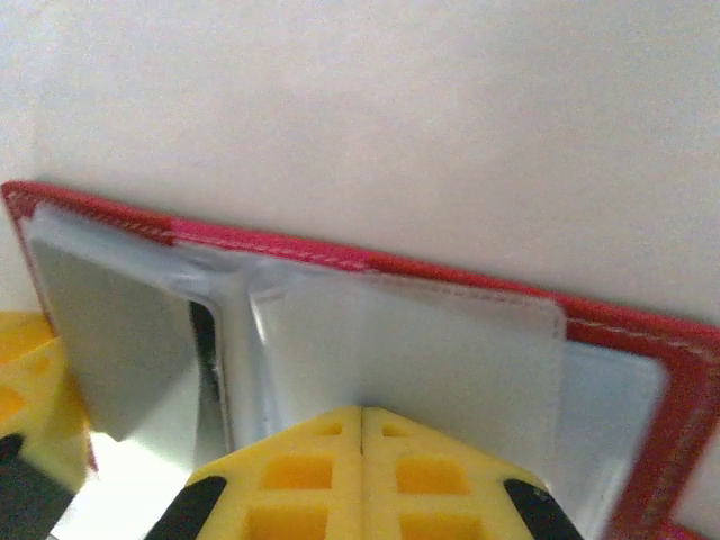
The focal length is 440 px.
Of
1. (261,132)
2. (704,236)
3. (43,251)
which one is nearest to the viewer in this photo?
(704,236)

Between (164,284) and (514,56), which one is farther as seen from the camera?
(164,284)

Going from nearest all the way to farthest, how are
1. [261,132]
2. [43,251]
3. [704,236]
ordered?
1. [704,236]
2. [261,132]
3. [43,251]

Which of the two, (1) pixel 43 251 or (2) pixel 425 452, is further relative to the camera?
(1) pixel 43 251

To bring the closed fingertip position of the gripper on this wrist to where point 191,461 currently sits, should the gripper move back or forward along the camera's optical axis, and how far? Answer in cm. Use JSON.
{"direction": "forward", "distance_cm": 2.7}

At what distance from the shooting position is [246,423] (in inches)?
4.24

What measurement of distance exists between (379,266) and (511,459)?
0.147ft

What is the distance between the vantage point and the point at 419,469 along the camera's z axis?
0.072 m

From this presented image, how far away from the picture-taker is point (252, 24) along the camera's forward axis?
2.94 inches

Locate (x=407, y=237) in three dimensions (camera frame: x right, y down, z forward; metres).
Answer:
(0.009, -0.006, 0.079)

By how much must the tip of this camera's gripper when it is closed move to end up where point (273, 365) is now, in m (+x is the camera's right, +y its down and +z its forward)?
(-0.020, -0.013, 0.003)

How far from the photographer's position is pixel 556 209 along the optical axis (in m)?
0.067

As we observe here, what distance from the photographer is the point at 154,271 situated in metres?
0.095

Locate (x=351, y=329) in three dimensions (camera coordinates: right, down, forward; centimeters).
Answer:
(-0.1, 1.1, 8.5)

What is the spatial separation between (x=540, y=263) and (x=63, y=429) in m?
0.122

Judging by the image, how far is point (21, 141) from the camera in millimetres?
110

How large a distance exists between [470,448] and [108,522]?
0.169 meters

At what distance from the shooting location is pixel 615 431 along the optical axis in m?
0.073

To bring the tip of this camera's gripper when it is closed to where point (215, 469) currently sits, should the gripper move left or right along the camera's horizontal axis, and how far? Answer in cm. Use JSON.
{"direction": "left", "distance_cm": 2.3}

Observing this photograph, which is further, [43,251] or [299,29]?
[43,251]

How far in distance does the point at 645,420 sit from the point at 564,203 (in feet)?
0.123

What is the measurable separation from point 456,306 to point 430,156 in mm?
25

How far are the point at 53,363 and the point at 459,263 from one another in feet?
0.365

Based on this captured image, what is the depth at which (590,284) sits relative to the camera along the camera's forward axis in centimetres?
7.0

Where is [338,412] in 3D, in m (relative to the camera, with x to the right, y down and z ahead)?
(-0.004, 0.028, 0.086)

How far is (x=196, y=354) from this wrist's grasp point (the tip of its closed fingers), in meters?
0.042

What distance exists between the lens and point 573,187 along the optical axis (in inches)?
2.57
